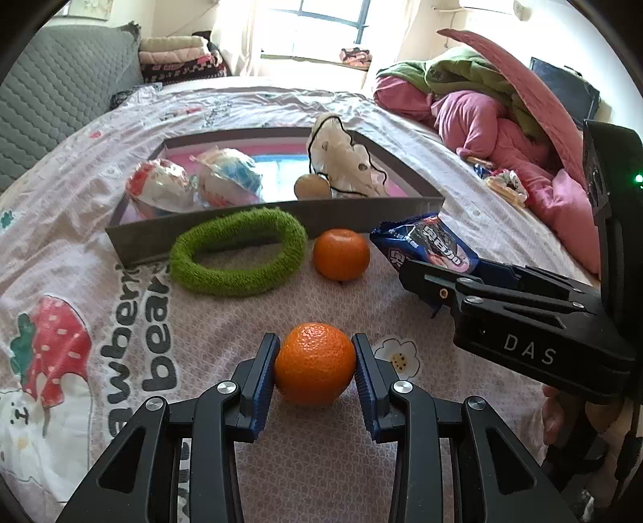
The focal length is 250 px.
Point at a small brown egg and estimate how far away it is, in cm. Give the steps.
Pixel: (312, 186)
Opposite edges: (293, 188), (329, 185)
Apparent span = sqrt((329 - 293)^2 + (188 - 185)^2) = 36 px
True span ≈ 3.1 cm
Distance from the camera = focal length * true span / apparent span = 250 * 3.1 / 36 = 21.5 cm
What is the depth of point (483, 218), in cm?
29.1
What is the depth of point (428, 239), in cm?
14.7
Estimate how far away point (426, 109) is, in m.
0.717
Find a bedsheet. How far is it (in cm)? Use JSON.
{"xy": [119, 305], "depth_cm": 12.3}
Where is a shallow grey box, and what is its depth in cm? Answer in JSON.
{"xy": [348, 213], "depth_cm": 19.3}
